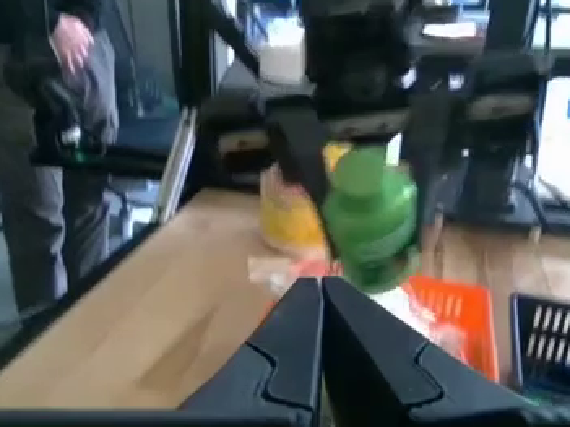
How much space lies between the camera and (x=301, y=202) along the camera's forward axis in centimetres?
52.5

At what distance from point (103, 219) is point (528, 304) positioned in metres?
1.281

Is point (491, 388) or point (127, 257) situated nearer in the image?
point (491, 388)

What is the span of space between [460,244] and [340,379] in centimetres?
53.5

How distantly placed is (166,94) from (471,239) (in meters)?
1.744

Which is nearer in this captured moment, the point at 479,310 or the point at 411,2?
the point at 411,2

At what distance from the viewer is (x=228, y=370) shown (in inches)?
2.60

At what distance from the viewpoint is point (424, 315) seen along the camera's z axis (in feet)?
1.255

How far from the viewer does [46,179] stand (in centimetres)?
122.0

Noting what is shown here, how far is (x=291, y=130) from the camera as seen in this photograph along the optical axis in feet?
0.896

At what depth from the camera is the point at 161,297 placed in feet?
1.596

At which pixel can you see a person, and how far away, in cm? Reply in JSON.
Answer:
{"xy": [0, 124], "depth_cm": 113.5}

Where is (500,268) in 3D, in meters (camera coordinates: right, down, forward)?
(0.221, 0.057, 0.543)

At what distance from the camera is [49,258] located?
129.7cm

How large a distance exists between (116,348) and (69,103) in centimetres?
44.8

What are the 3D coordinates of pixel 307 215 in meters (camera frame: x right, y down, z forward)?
(0.023, 0.001, 0.529)

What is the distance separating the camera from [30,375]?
39.1cm

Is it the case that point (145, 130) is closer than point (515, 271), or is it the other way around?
point (515, 271)
